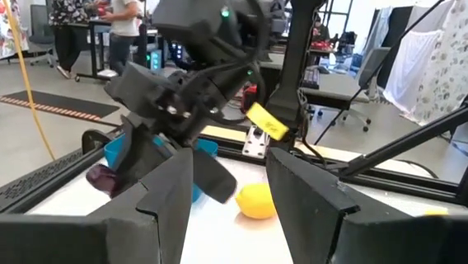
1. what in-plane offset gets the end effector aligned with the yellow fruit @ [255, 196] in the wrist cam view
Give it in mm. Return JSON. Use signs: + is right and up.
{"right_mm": 65, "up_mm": -204}
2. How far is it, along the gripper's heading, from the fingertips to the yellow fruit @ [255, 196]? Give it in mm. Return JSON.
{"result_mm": 255}
